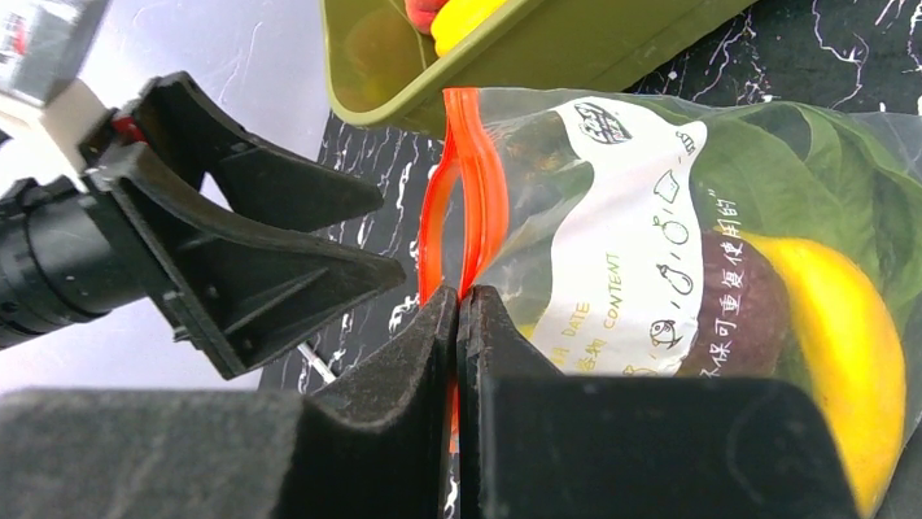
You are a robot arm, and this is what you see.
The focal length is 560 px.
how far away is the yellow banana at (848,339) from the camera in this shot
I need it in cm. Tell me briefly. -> The camera is 21.8 cm from the yellow banana at (848,339).
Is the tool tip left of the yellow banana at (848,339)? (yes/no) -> Yes.
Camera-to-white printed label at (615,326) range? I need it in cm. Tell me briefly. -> Maybe 17.0 cm.
